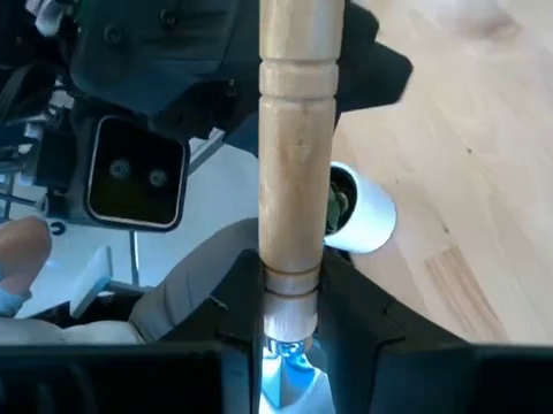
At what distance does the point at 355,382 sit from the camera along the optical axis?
0.07m

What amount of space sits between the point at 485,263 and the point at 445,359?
1.004ft

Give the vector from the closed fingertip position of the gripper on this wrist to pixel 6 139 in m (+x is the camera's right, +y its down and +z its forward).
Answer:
(-0.114, -0.045, 0.035)

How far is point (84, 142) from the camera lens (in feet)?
0.47

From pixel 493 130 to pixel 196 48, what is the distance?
31.7 cm

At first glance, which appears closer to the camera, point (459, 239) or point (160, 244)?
point (459, 239)

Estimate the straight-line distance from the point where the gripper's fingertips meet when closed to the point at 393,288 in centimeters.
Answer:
27.3

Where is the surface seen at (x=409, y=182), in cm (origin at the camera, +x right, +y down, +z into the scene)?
(13.0, -2.4, 37.3)

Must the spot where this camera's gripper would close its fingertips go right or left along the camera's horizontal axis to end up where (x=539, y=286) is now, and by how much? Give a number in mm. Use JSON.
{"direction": "right", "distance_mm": 190}

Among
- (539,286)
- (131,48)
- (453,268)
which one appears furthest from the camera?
(453,268)

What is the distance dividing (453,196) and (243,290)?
31.3cm

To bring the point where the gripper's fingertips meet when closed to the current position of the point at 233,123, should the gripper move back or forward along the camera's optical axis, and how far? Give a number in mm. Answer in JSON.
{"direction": "forward", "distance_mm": 33}

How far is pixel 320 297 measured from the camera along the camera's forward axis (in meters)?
0.09

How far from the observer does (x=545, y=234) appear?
29.2cm

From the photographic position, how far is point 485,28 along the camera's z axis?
0.36 m

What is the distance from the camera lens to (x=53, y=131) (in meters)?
0.14

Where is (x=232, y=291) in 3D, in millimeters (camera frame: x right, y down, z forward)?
(-9, 18, 77)

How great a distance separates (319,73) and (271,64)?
0.033ft

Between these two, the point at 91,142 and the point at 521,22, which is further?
the point at 521,22

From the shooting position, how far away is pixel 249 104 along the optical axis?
5.29 inches

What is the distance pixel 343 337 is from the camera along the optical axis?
0.08m

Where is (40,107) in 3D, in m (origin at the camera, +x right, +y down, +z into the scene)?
(-0.093, -0.039, 0.141)

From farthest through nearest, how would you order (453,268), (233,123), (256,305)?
1. (453,268)
2. (233,123)
3. (256,305)

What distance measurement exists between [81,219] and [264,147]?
0.10 m

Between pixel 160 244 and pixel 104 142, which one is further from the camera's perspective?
pixel 160 244

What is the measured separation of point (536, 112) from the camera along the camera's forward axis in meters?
0.32

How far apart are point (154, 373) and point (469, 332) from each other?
33.0 cm
